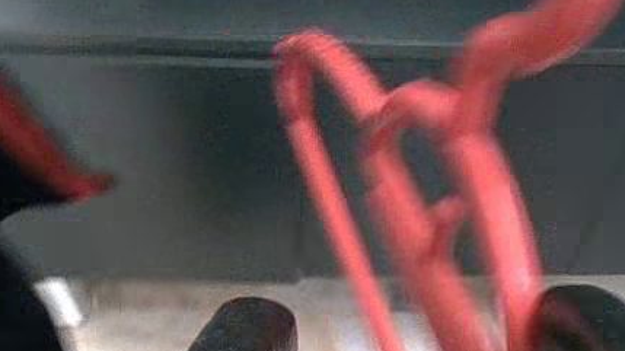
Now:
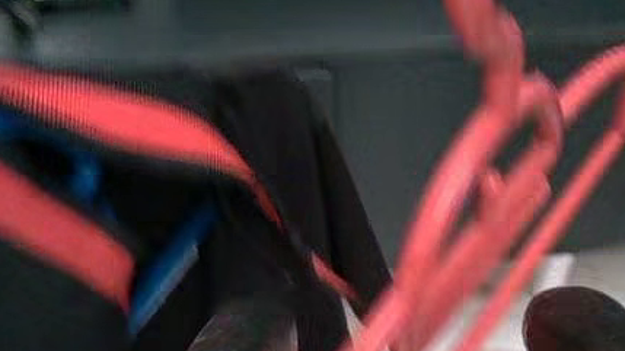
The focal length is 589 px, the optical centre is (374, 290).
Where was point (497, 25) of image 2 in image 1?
moved
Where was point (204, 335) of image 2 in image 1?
on the gripper
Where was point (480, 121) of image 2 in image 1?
moved
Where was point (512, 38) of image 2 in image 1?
moved
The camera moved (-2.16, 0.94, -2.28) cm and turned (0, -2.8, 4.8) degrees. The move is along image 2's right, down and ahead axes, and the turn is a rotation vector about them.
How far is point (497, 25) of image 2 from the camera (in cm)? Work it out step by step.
Match in image 1: it moved, so can't triangulate
Depth ≈ 11.2 cm
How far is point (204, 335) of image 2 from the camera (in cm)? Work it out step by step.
Match in image 1: it moves with the camera, so can't triangulate
Depth ≈ 8.0 cm
